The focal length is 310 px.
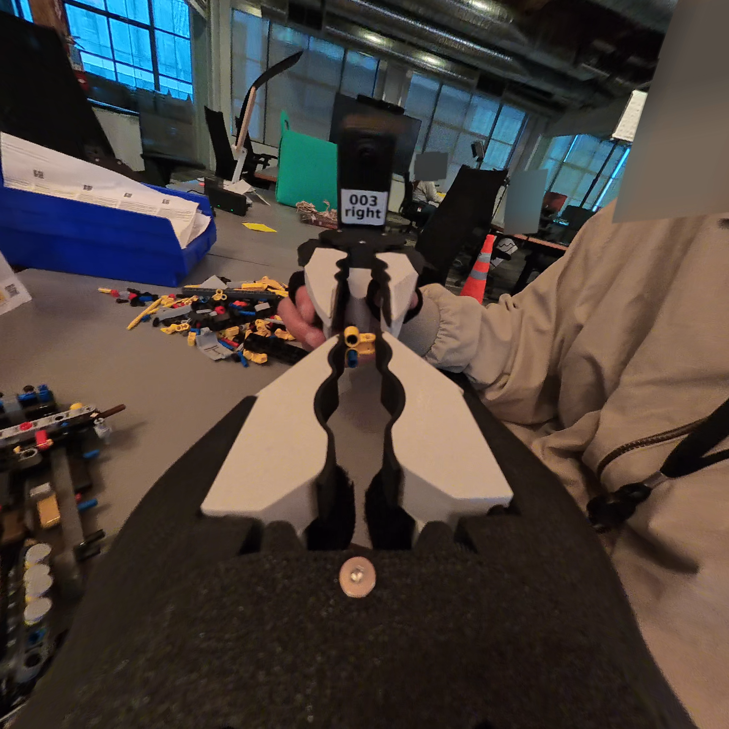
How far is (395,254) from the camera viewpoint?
0.234 metres

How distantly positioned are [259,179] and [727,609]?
2974 millimetres

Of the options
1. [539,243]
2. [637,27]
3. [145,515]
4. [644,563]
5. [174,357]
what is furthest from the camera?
[637,27]

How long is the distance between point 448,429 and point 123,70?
7274mm

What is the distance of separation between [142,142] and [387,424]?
6.014 metres

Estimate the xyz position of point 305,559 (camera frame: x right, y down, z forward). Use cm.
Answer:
(-1.0, 3.3, 5.2)

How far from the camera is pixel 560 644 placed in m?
0.043

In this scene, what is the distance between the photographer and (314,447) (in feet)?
0.253

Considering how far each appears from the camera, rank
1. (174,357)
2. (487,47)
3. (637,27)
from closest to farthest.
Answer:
(174,357) < (637,27) < (487,47)

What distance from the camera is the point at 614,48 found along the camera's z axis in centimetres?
385.9

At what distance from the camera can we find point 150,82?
4.755m

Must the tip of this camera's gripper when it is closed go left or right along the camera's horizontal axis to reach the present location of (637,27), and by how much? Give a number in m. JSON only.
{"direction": "right", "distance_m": 3.107}

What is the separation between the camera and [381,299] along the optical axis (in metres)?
0.172

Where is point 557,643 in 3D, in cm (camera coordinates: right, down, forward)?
(2.7, 3.9, 4.3)

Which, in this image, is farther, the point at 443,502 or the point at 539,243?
the point at 539,243

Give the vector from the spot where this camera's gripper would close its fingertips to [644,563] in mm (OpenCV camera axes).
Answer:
(193, 151, 58)

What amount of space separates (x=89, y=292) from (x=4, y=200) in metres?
0.129

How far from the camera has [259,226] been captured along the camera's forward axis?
89.0cm

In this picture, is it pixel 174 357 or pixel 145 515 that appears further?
pixel 174 357

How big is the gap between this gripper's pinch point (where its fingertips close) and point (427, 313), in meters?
0.220

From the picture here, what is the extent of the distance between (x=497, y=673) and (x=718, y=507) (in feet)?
0.835

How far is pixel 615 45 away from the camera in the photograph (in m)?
3.826

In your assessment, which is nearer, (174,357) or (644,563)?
(644,563)

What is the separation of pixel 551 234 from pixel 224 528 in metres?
4.077

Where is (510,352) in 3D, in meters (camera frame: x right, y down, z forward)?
(0.189, -0.015, 0.396)

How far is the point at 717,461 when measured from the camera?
20.1 cm

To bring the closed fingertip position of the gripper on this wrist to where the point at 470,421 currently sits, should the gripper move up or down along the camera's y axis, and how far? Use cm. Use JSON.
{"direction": "down", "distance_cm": 3.0}
